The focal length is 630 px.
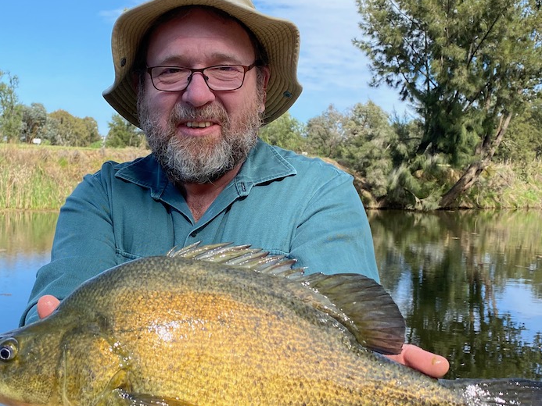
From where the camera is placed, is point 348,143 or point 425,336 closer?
point 425,336

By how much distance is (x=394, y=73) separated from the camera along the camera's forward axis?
121ft

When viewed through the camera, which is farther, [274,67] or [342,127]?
[342,127]

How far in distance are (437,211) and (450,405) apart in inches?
1514

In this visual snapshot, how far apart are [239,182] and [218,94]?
17.8 inches

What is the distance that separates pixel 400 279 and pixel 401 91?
23498 millimetres

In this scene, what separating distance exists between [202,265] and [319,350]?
469 mm

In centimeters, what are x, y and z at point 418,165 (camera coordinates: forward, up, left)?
(3660, 203, -800)

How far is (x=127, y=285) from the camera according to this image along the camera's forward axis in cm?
200

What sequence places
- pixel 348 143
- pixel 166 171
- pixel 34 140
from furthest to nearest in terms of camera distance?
pixel 34 140 > pixel 348 143 > pixel 166 171

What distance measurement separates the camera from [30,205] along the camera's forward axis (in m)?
26.8

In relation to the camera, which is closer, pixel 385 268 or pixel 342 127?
pixel 385 268

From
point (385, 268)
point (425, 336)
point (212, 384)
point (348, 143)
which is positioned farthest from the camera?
point (348, 143)

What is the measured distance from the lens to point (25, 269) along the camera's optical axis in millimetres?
13354

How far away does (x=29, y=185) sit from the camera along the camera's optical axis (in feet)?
88.5

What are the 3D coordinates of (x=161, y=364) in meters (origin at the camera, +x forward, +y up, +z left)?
(1.87, -0.49, 0.33)

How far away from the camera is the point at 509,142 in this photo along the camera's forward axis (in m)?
40.3

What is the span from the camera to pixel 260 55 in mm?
3324

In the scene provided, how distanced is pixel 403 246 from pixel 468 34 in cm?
1771

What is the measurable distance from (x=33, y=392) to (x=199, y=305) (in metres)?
0.58

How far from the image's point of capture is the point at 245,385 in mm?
1915

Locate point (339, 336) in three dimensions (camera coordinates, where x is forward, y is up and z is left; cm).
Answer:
(208, -43, -22)

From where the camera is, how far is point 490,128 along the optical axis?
36.6m
